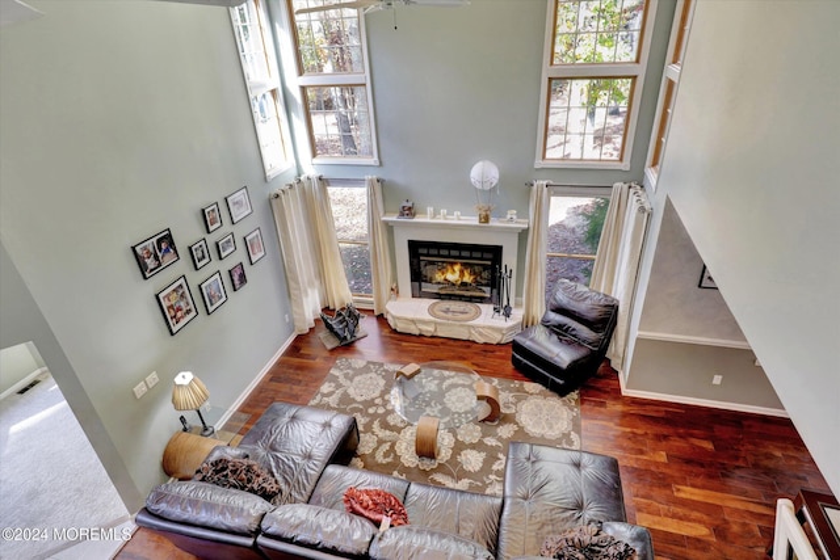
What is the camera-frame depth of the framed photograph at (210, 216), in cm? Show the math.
Edges: (209, 204), (215, 231)
Real span across the line of sight ≈ 28.2 cm
Apparent span = √((215 − 209)² + (231 − 204)²) = 28 px
Focal length ≈ 450 px
Distance = focal length × real span ÷ apparent span = 450 × 28.2 ÷ 28 = 453.2 cm
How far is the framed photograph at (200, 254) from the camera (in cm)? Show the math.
Edges: (196, 241), (204, 266)
Real span across the line of sight ≈ 26.8 cm
Apparent span = √((204 − 196)² + (266 − 241)²) = 26 px
Distance = focal length × real span ÷ apparent span = 450 × 26.8 ÷ 26 = 463.8 cm
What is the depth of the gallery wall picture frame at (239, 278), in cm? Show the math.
Edges: (234, 265), (241, 288)
Real span across the line of sight ≈ 28.0 cm
Apparent span = √((241 − 234)² + (288 − 265)²) = 24 px
Distance = focal length × real span ÷ apparent span = 450 × 28.0 ÷ 24 = 525.0 cm
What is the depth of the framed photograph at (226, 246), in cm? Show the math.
Edges: (232, 232), (219, 259)
Real span across the line of sight ≈ 32.5 cm
Apparent span = √((232 − 219)² + (259 − 232)²) = 30 px
Distance = focal length × real span ÷ apparent span = 450 × 32.5 ÷ 30 = 487.5 cm
